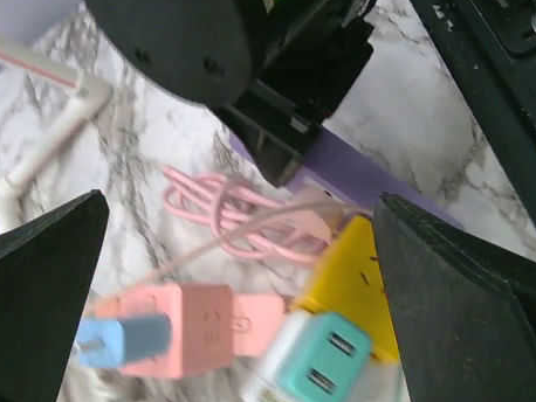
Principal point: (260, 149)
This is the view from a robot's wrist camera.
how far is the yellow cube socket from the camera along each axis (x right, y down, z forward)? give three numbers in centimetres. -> (4.6, 7.3, 24.3)
